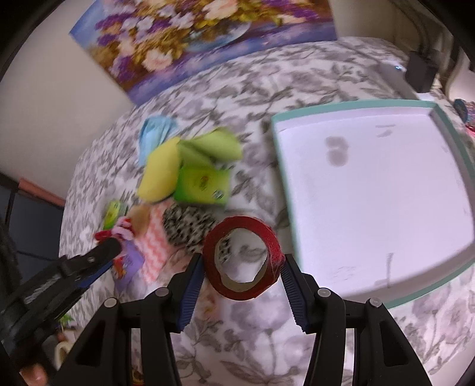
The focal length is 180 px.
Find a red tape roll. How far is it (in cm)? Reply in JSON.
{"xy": [233, 290], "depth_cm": 11.1}
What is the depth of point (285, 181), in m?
0.173
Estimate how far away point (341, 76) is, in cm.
21.4
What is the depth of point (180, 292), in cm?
7.6
